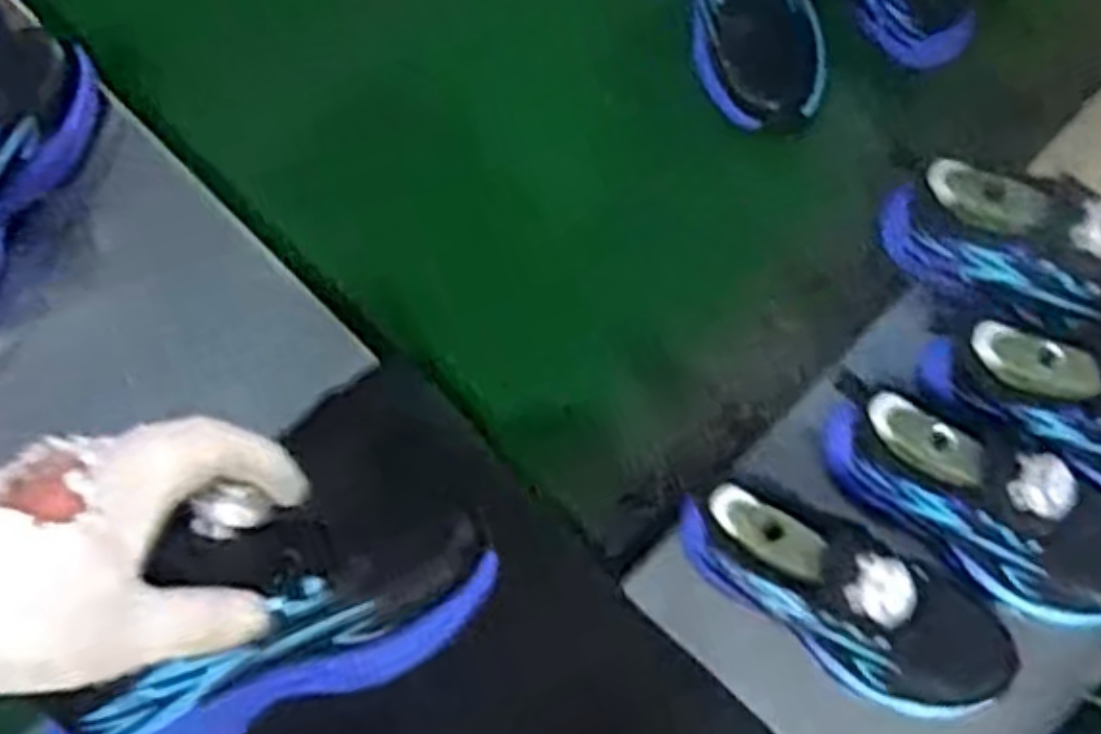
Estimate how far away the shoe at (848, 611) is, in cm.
64.7
